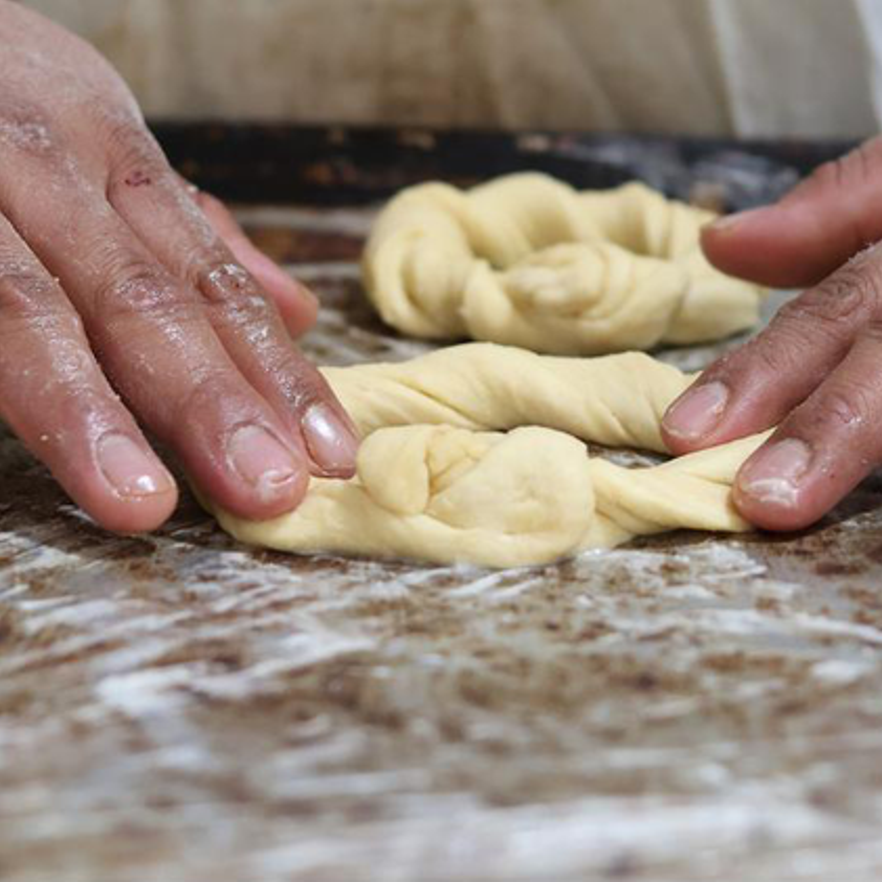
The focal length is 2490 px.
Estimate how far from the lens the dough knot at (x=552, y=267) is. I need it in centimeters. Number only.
69.1
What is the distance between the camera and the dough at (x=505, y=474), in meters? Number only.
0.543
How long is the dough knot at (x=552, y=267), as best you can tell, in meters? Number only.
0.111
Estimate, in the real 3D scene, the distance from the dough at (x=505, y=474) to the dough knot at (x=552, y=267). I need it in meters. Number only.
0.156
